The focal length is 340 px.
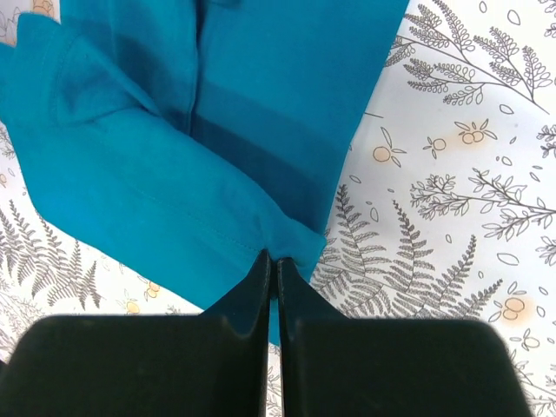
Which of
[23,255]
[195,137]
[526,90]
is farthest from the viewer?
[23,255]

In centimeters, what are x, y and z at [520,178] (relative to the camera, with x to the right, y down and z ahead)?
(11.4, -1.6, 15.9)

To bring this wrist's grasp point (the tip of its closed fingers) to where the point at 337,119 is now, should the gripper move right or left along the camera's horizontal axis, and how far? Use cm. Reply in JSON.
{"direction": "right", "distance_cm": 3.2}

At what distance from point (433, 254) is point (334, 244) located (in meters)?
0.054

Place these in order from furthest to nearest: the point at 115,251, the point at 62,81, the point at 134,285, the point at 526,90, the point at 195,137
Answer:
the point at 134,285 > the point at 115,251 > the point at 195,137 > the point at 62,81 > the point at 526,90

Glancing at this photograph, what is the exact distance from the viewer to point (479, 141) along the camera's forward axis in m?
0.160

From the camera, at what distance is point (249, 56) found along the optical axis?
17.7cm

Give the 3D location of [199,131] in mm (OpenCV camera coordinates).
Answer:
(-46, -48, 201)

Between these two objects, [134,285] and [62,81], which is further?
[134,285]

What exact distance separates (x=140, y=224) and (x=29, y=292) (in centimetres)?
20.3

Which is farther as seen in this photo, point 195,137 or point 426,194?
point 195,137

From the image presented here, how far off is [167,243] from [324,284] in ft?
0.335

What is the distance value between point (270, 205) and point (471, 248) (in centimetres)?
10.8

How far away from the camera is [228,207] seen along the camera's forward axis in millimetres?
161

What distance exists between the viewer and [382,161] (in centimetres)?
17.7

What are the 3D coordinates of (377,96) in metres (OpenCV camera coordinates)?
(0.049, -0.057, 0.168)

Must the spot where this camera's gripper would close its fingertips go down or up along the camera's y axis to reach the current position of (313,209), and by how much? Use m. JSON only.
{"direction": "up", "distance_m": 0.021}

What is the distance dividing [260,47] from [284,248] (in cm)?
10.4

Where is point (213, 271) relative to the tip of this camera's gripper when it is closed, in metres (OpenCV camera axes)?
(-0.039, 0.017, 0.060)

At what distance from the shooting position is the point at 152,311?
0.904 feet

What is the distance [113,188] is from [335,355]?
205mm

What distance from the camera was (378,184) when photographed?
0.182 metres

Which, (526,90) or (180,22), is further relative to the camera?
(180,22)

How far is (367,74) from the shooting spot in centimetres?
16.4

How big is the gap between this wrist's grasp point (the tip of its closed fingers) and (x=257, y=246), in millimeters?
18

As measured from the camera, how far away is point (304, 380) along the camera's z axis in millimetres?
32

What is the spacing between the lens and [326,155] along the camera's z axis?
183 mm
